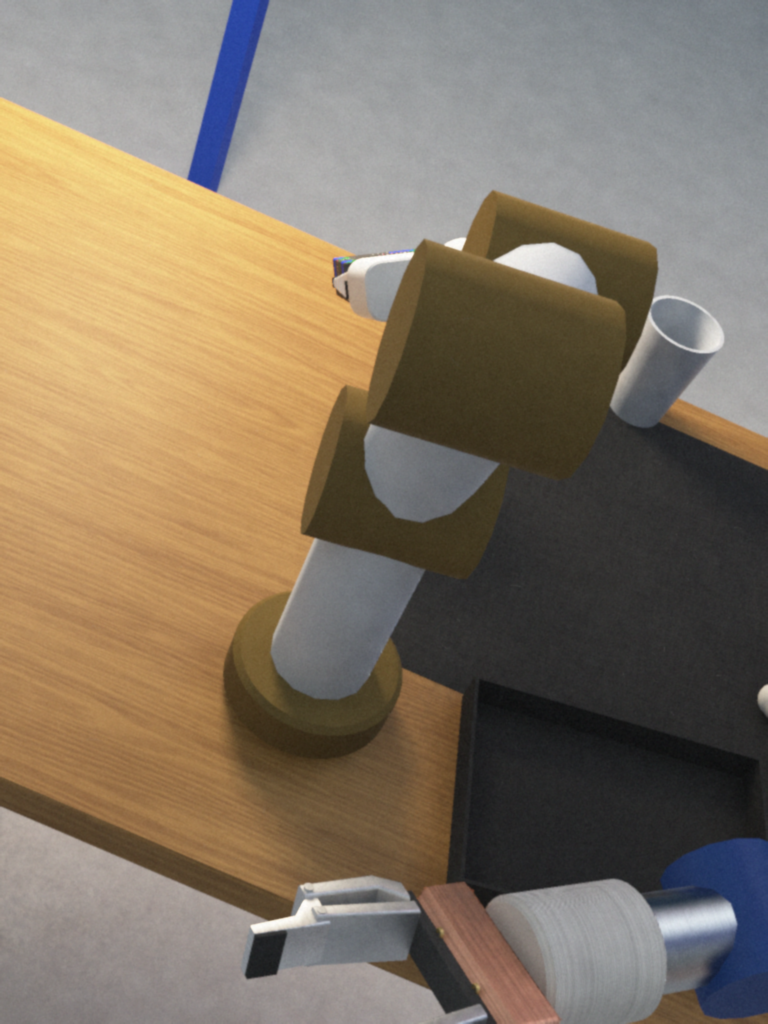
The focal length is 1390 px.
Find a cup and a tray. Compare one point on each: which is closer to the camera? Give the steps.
Cup: at (665, 360), depth ≈ 112.8 cm
Tray: at (586, 795), depth ≈ 90.8 cm
Compare the depths: 90.8 < 112.8
Closer to the camera: tray
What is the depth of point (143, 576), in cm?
91.8
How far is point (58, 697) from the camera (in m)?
0.837
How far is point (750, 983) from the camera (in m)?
0.649
